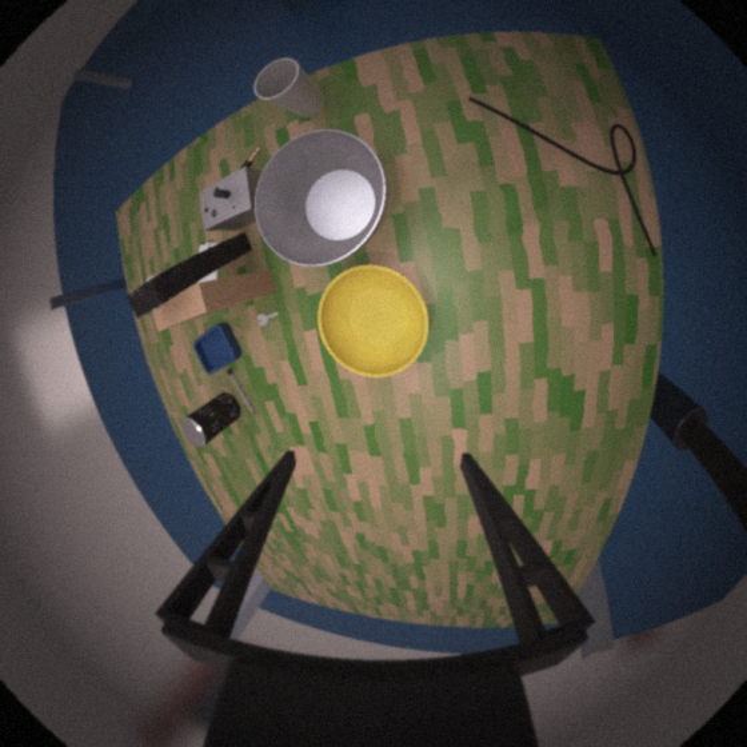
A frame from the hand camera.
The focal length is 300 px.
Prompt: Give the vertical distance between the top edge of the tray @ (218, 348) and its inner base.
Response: 0.6 inches

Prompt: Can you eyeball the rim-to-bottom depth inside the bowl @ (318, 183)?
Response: 3.1 inches

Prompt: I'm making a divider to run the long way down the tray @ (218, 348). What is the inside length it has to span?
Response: 3.6 inches

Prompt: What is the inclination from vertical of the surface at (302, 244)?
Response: 28 degrees

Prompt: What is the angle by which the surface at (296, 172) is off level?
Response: 61 degrees

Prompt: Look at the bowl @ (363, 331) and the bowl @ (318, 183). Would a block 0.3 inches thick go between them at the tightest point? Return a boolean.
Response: True

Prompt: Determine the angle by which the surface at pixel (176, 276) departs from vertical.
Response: 0 degrees

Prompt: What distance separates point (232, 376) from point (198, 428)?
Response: 5.0 inches

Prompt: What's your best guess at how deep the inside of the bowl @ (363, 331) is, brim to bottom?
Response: 1.5 inches

